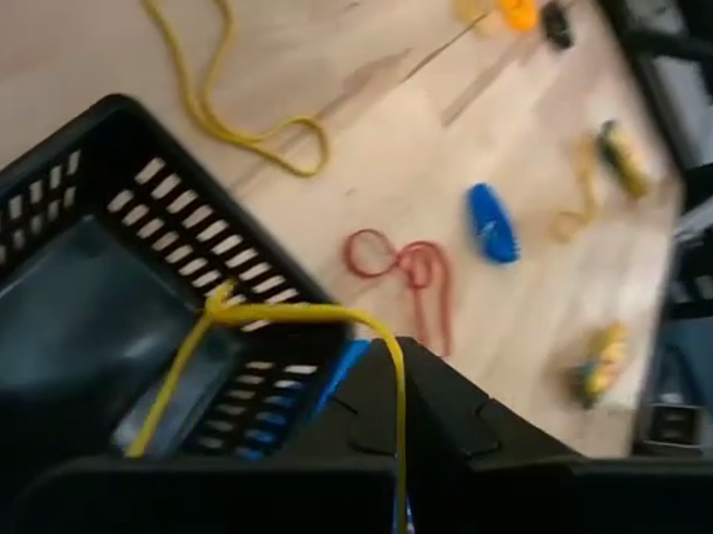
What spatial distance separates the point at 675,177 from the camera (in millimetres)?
672

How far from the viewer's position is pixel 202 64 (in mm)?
220

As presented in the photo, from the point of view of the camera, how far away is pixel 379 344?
0.328ft

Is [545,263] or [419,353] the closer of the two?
[419,353]

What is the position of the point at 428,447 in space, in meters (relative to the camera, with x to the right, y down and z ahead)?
(0.011, 0.028, 0.074)

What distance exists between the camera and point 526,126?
16.39 inches

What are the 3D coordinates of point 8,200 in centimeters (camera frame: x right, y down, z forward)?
(-8.7, -1.7, 11.8)

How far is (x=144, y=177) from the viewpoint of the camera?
0.173 m

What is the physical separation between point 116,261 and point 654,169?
2.164ft

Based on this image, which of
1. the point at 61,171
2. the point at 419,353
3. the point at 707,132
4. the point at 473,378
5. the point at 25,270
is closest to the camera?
the point at 419,353

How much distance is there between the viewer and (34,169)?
0.390ft

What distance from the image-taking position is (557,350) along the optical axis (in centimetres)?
37.3

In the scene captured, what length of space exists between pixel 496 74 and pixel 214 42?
0.849 ft

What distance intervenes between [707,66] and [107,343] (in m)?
0.728

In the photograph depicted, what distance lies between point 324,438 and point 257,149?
189 millimetres

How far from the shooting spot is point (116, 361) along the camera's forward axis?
170mm

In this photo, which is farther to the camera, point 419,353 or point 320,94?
point 320,94

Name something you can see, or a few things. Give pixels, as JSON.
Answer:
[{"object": "thin yellow rubber band", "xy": [315, 315]}]
